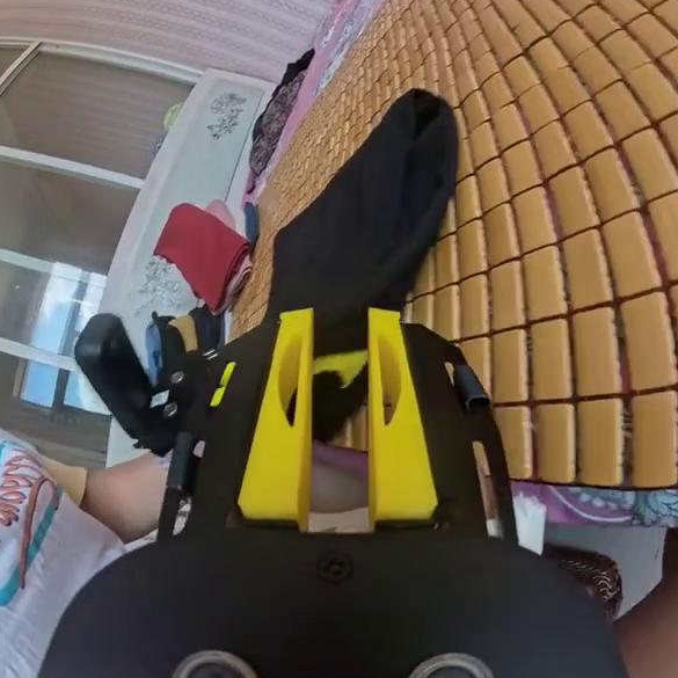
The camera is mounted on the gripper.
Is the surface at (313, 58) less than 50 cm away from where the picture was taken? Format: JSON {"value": false}
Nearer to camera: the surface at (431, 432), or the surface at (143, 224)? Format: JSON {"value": "surface at (431, 432)"}
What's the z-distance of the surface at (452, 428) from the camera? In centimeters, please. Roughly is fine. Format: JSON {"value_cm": 8}
